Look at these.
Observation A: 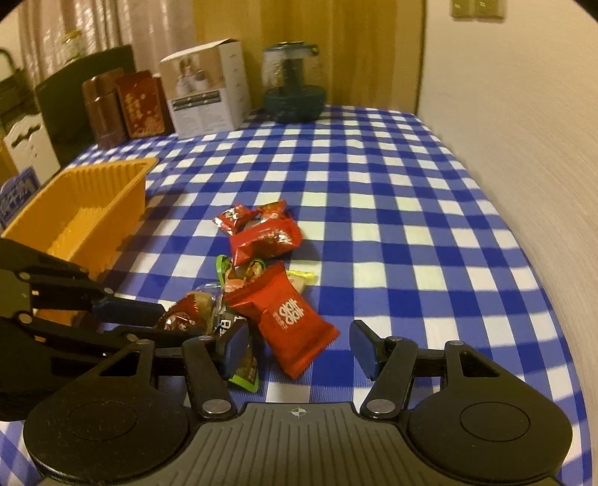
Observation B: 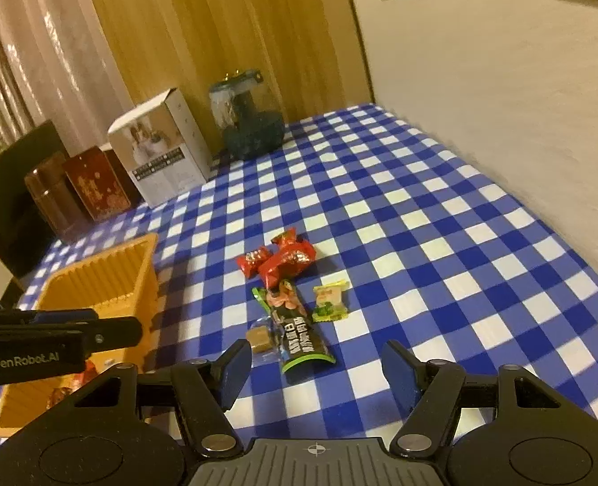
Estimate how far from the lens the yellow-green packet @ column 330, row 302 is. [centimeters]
30.3

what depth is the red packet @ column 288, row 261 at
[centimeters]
33.9

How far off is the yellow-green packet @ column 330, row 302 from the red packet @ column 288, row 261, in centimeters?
6.4

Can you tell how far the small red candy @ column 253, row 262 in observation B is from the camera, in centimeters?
37.7

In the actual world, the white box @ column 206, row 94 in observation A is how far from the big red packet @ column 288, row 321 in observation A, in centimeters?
47.8

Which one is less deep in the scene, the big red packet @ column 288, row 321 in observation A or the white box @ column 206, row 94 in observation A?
big red packet

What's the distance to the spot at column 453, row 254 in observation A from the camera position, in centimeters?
24.5

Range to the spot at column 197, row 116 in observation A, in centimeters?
48.3

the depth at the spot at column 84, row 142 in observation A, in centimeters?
71.3

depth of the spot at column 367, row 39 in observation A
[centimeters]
45.5

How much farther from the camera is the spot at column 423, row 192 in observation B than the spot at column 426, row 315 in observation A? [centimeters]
20.7

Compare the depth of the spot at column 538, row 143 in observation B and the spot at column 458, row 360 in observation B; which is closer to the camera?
spot at column 458, row 360 in observation B

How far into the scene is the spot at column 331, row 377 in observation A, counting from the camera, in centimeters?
17.3

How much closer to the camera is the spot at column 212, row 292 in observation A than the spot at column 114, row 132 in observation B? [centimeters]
31.0

